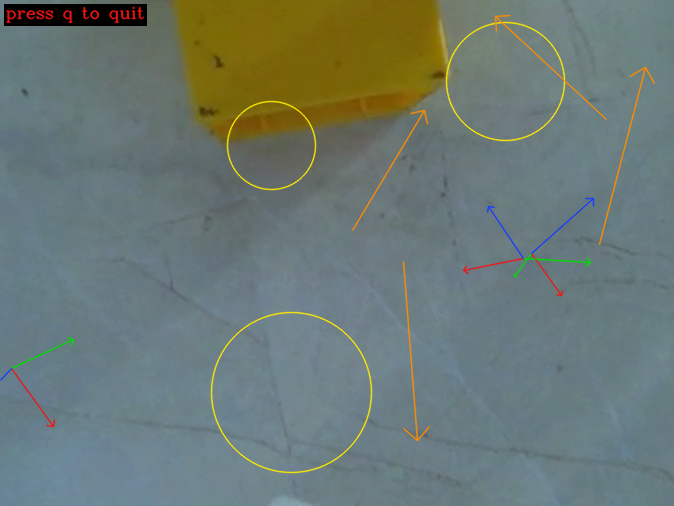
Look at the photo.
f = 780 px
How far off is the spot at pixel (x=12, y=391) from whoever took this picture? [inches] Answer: 4.9 inches
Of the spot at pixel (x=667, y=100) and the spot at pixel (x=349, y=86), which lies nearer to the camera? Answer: The spot at pixel (x=349, y=86)
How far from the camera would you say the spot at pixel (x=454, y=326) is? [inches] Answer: 5.1 inches
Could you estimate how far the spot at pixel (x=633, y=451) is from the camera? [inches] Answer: 5.2 inches
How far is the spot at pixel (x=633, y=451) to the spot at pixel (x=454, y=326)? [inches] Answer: 1.5 inches
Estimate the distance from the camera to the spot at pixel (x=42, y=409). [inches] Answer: 4.9 inches
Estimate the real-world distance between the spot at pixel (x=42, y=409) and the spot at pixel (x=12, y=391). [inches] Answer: 0.2 inches
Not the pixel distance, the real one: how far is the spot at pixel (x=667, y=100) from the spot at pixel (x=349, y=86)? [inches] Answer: 2.6 inches
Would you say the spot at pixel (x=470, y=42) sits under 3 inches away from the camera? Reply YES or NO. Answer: NO
